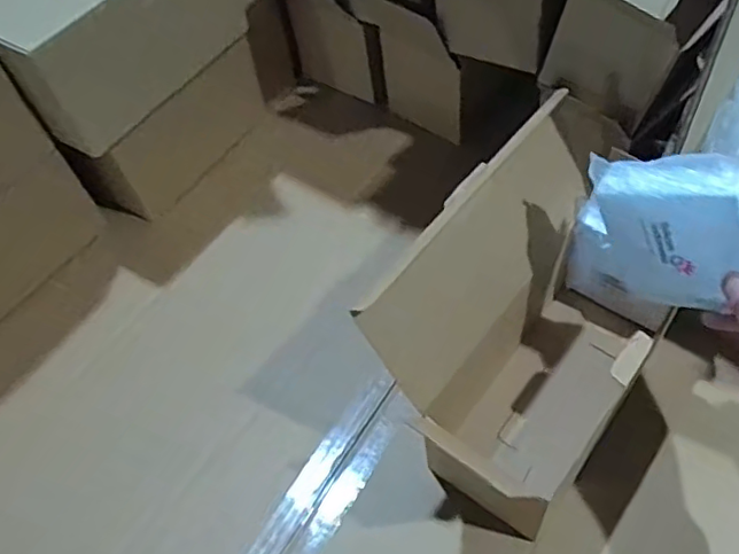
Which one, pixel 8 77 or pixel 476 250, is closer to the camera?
pixel 476 250

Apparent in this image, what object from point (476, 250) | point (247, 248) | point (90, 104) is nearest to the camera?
point (476, 250)

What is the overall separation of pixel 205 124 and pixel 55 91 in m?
0.15

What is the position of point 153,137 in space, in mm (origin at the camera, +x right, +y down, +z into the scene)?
(-173, -117, 588)

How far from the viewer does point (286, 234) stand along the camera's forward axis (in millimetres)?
593

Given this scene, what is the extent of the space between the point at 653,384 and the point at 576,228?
0.448 ft

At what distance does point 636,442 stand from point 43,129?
1.616 ft

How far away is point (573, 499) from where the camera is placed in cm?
44.1

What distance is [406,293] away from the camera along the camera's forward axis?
0.37m

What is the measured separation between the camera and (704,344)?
1.613ft

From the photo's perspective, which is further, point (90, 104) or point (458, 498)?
point (90, 104)

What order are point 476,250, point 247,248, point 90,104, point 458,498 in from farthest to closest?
point 247,248 > point 90,104 > point 458,498 > point 476,250

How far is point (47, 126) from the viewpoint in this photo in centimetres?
53.1

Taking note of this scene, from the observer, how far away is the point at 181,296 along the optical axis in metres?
0.57

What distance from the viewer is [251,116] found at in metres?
0.67

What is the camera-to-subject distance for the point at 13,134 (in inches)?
20.16

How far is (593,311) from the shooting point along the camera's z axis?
522mm

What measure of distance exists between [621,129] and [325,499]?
357 millimetres

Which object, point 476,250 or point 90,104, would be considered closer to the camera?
point 476,250

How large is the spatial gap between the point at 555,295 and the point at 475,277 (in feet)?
0.52

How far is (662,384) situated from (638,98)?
0.22 m

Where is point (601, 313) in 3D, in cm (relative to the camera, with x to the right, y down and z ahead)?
(19.4, 3.0, 52.1)

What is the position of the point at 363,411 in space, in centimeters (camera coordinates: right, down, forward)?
(0.0, 10.0, 49.8)
